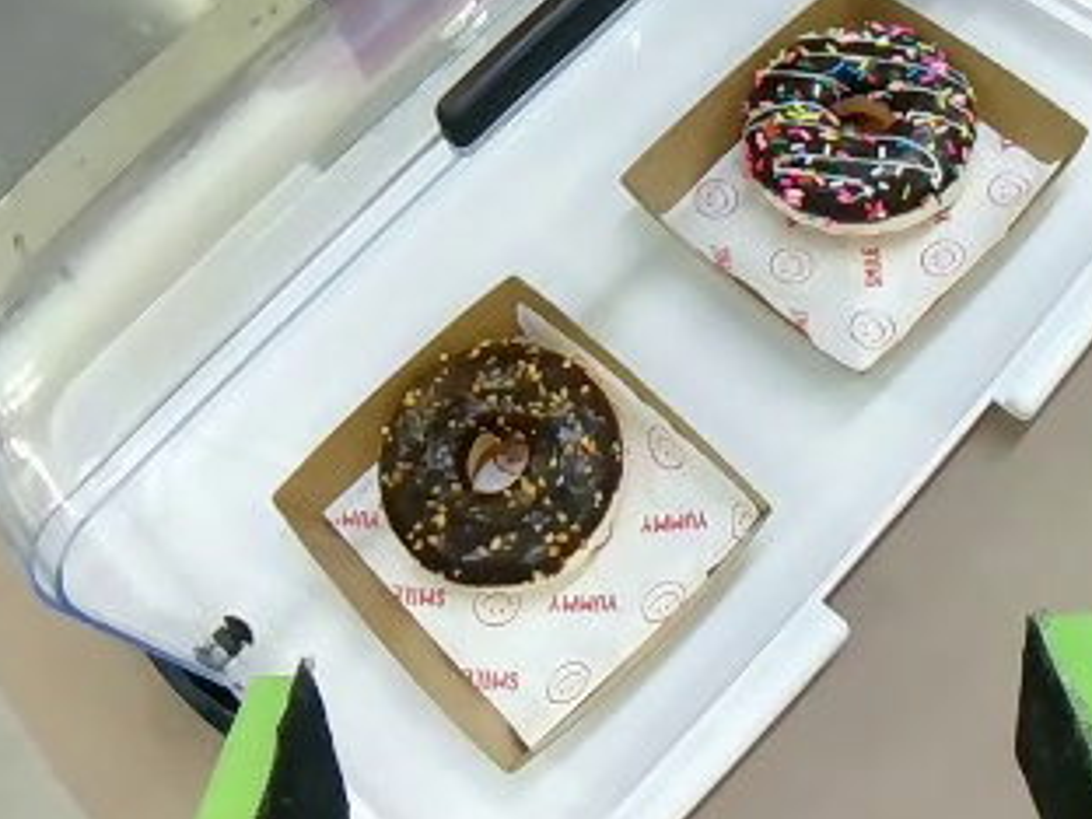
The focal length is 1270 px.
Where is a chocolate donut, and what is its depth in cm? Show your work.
Position in the image: (512, 390)
Edges: (500, 341), (500, 586)
Size in pixels = 586 − 341 = 245 px
True size ≈ 9.3 cm
Distance = focal length × true size / size in pixels = 1270 × 9.3 / 245 = 48.2 cm
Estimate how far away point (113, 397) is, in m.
0.319
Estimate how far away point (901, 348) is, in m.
0.475
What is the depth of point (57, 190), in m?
1.761
